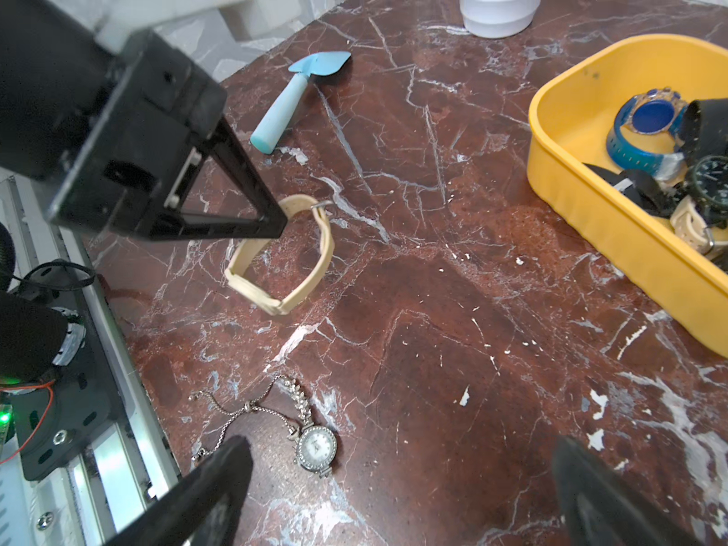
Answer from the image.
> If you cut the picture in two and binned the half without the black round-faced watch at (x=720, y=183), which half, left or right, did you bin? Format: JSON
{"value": "left"}
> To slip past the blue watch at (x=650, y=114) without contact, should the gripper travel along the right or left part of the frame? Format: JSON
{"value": "left"}
